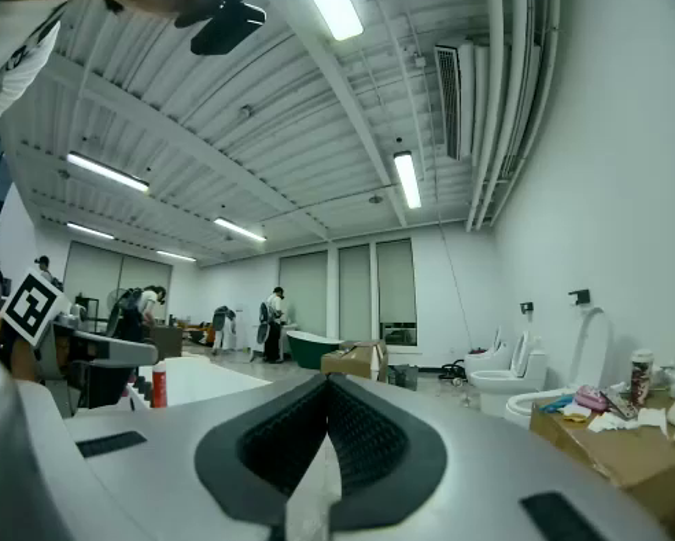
For this image, is the point at [472, 169] less than 3 feet away from the camera?
No.
How much is the distance from the point at [475, 136] to the point at [471, 240]? Measure in feet.
8.0 feet.
Which is closer: the point at [257, 316], the point at [150, 159]?
The point at [150, 159].
What's the distance between the point at [476, 364] and the point at [257, 316]? Measure in feet.
16.3 feet.
Compute the depth of the point at [471, 240] in camera coordinates. Measure in feet.
12.1 feet.
Please estimate how far the point at [472, 169] lies from the point at [150, 159]. Measure in feet.
14.7 feet.
Is the point at [320, 77] nearer to the point the photo was taken from than the point at [476, 364]?
Yes.
